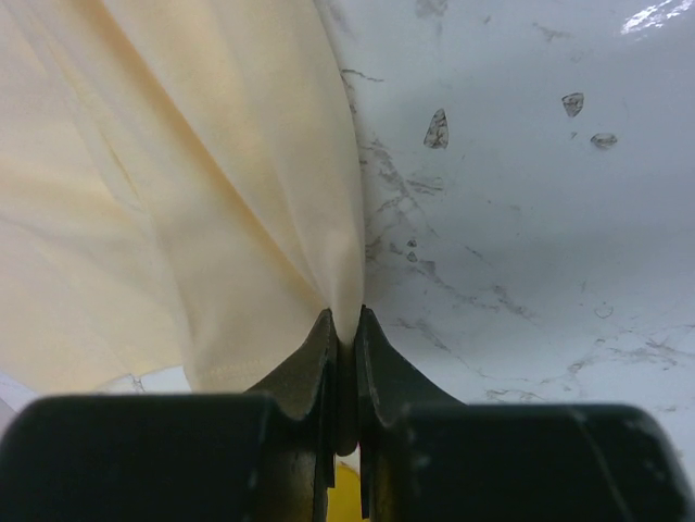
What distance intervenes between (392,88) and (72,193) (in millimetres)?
154

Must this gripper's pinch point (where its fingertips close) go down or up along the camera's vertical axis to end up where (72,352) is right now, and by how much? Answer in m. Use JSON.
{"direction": "down", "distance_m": 0.042}

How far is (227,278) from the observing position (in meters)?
0.180

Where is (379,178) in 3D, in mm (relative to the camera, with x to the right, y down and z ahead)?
(8, -26, 132)

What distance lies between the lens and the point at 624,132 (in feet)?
0.333

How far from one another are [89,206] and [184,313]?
6.4cm

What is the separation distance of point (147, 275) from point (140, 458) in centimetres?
18.8

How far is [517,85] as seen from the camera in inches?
4.09

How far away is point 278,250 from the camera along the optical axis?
160mm

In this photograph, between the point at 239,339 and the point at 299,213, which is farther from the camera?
the point at 239,339

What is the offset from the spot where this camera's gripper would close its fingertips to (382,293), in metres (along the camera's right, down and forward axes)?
(0.012, -0.007, 0.008)

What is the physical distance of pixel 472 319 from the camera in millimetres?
150

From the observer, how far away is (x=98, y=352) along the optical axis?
0.885ft

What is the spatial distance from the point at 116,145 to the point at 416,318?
130 mm

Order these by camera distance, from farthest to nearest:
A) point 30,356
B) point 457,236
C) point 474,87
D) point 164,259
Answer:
point 30,356
point 164,259
point 457,236
point 474,87

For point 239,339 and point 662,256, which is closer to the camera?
point 662,256

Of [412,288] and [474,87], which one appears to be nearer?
[474,87]

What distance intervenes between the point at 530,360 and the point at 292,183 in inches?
4.08

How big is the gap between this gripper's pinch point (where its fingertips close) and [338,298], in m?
0.009

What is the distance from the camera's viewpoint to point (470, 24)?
0.329 ft

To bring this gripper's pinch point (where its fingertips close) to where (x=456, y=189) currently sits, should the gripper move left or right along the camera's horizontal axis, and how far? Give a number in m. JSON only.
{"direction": "right", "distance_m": 0.032}

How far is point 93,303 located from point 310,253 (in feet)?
0.513

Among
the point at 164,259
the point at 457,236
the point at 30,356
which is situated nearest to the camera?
the point at 457,236

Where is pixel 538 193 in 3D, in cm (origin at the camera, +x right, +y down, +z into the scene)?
(5.1, -1.9, 11.7)

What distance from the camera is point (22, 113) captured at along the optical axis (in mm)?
169

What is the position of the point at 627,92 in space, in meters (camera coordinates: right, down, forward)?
(0.063, -0.039, 0.097)

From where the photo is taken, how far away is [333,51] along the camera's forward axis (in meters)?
0.115
